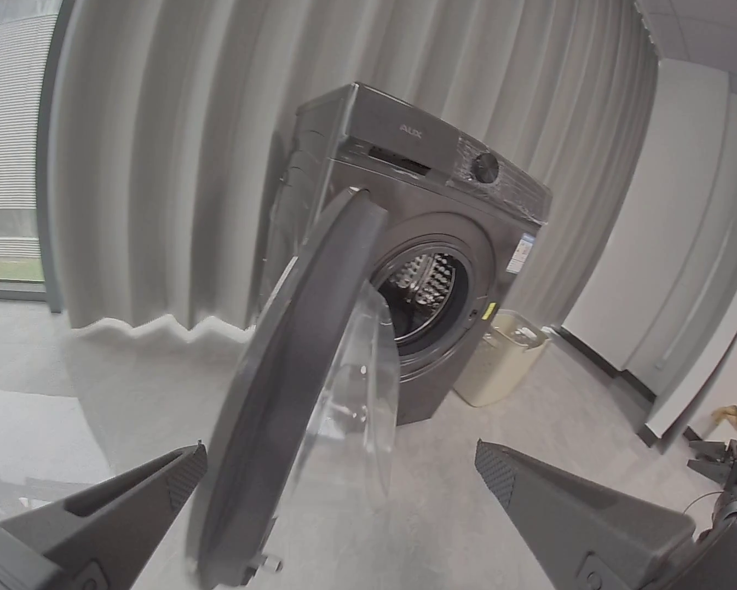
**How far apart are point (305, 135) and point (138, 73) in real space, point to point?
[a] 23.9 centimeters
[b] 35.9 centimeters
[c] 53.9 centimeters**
[c]

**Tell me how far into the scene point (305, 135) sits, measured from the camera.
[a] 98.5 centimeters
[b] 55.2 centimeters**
[b]

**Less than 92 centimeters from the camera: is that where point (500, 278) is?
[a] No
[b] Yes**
[b]

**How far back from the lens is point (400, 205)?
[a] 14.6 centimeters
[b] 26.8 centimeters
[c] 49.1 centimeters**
[c]

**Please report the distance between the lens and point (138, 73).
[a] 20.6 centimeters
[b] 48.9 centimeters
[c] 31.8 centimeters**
[b]

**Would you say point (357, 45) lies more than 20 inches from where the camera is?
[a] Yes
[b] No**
[a]

